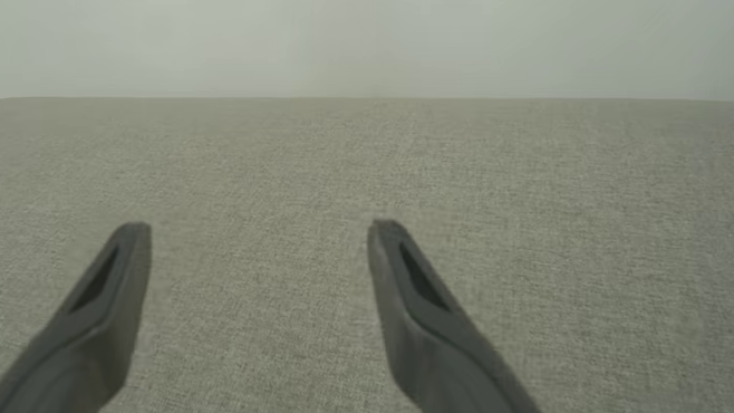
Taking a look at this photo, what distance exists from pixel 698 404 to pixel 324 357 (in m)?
0.116

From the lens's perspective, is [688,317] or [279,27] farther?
[279,27]

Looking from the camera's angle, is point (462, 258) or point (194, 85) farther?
point (194, 85)

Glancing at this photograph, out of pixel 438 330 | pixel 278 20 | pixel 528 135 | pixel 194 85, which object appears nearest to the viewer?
pixel 438 330

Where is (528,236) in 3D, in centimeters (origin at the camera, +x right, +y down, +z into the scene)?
(6.7, 1.3, 24.5)

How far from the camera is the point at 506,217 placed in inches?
10.12

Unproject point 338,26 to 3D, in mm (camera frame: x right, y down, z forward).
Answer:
(-29, -175, 535)

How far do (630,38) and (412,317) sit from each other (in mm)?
475

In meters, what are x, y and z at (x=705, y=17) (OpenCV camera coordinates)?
(0.261, -0.147, 0.468)

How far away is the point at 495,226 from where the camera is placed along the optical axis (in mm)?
252

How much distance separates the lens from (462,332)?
87 mm

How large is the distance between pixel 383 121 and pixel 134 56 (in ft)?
1.269

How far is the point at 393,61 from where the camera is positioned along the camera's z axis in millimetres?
541

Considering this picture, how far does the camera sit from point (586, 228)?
24.8 cm

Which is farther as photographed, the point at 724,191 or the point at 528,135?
the point at 528,135

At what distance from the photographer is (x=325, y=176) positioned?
29.5 centimetres

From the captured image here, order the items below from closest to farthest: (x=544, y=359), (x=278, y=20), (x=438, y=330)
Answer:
(x=438, y=330) < (x=544, y=359) < (x=278, y=20)

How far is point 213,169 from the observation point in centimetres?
31.2

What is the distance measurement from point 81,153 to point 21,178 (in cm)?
4.1

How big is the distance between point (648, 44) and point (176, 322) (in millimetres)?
447

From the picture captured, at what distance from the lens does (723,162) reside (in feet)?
0.946

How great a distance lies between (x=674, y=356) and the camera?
0.190 meters

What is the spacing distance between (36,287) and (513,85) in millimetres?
435
